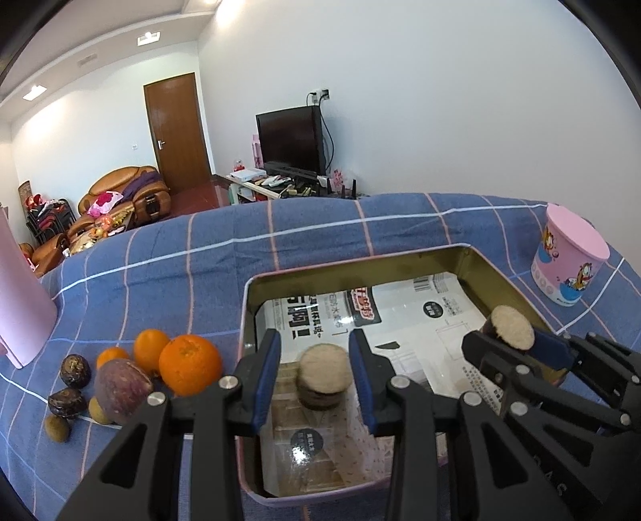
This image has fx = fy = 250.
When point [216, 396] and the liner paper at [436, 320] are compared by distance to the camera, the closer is point [216, 396].
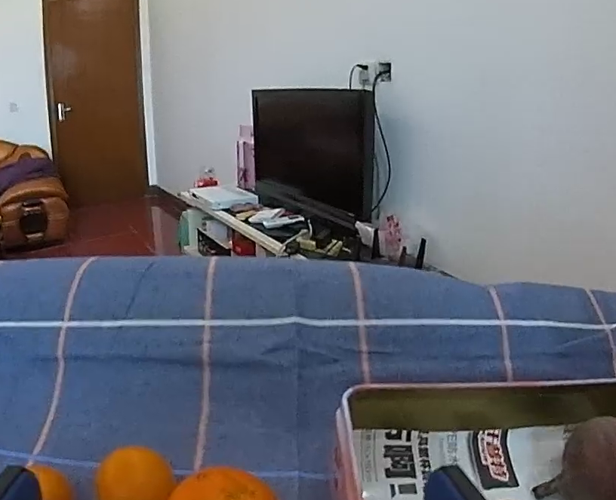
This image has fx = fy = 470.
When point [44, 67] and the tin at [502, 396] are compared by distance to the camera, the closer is the tin at [502, 396].
